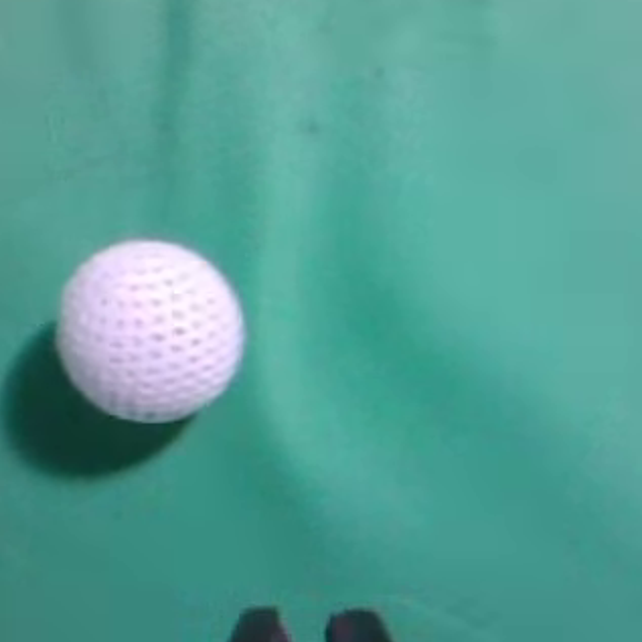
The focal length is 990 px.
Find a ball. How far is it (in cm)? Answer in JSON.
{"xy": [152, 331], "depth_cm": 20.3}
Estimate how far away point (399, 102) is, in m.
0.246
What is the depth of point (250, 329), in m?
0.242
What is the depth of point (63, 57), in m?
0.251
